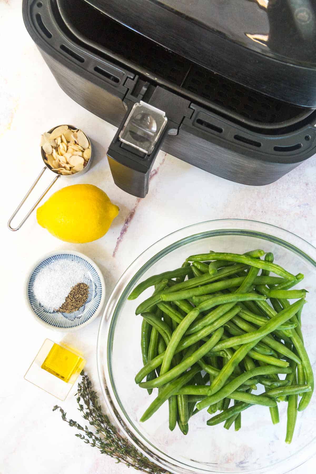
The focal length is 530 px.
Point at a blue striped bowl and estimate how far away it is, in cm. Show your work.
Pixel: (84, 310)
Opposite edges: (55, 328), (83, 255)
Apparent size = sqrt((83 - 55)^2 + (328 - 255)^2) = 78 px
Physical size: about 8.5 cm
Distance from the camera = focal length * physical size / apparent size = 530 * 8.5 / 78 = 57.8 cm
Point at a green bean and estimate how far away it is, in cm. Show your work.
Pixel: (214, 287)
Opposite edges: (160, 297), (282, 278)
Apparent size = sqrt((282 - 160)^2 + (297 - 278)^2) = 123 px
Physical size: about 11.3 cm
Distance from the camera = focal length * physical size / apparent size = 530 * 11.3 / 123 = 48.7 cm
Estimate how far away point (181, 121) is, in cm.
45.2
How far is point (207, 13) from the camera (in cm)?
40.2
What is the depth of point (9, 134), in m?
0.60
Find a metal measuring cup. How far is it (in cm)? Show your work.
Pixel: (49, 186)
Opposite edges: (9, 229), (86, 135)
Apparent size = sqrt((86 - 9)^2 + (229 - 135)^2) = 122 px
Physical size: about 13.2 cm
Distance from the camera = focal length * physical size / apparent size = 530 * 13.2 / 122 = 57.3 cm
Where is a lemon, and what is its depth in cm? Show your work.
Pixel: (77, 213)
Opposite edges: (36, 216), (118, 210)
Apparent size = sqrt((118 - 36)^2 + (216 - 210)^2) = 82 px
Physical size: about 8.4 cm
Distance from the camera = focal length * physical size / apparent size = 530 * 8.4 / 82 = 54.3 cm
